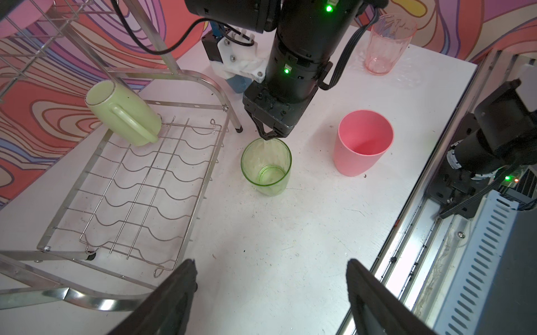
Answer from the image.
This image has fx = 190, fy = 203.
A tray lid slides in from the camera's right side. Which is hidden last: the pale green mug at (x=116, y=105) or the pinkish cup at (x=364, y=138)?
the pale green mug
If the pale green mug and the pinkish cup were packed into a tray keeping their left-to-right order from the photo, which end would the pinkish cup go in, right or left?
right
